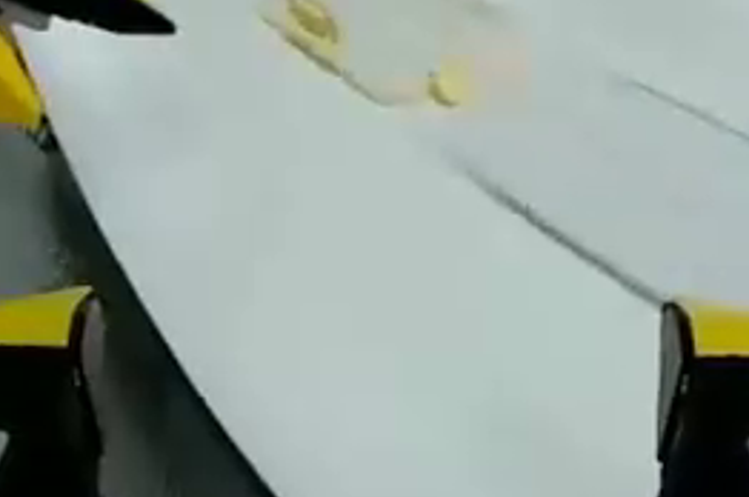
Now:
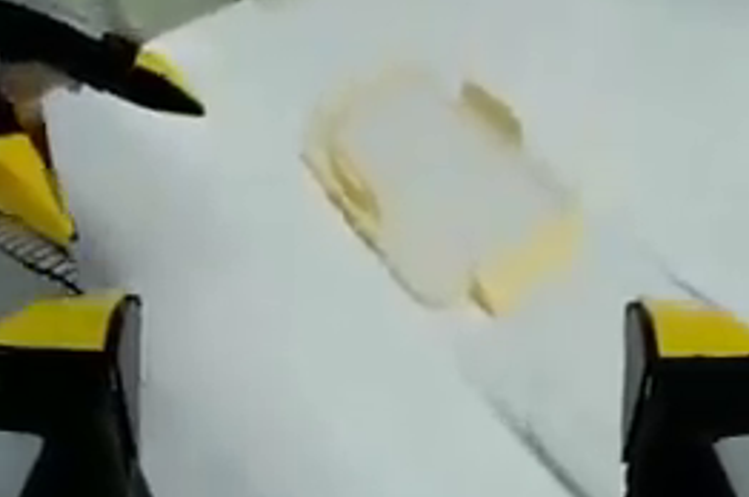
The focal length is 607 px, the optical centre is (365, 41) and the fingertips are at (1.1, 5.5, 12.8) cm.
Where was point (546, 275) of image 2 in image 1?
[502, 79]
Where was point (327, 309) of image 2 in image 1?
[295, 117]
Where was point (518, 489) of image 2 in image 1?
[486, 234]
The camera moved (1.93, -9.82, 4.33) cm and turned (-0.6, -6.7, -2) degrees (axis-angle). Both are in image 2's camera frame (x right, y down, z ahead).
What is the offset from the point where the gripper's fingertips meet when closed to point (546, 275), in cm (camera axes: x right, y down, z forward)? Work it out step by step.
In image 1: (502, 79)
Lens distortion: too large to triangulate
Depth ≈ 27.7 cm
Right of the camera ≈ 9.0 cm
Down from the camera ≈ 11.7 cm
From the fingertips = (right, down, depth) - fingertips = (9.0, 11.7, 27.7) - (1.1, 5.5, 12.8) = (7.9, 6.2, 14.9) cm
Is that point where the fingertips would close? no
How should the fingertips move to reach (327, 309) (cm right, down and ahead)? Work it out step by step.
In image 1: (295, 117)
Lens distortion: too large to triangulate
Depth ≈ 28.6 cm
Right of the camera ≈ -2.0 cm
Down from the camera ≈ 13.6 cm
From the fingertips = (right, down, depth) - fingertips = (-2.0, 13.6, 28.6) - (1.1, 5.5, 12.8) = (-3.1, 8.1, 15.8) cm
Is that point where the fingertips would close? no
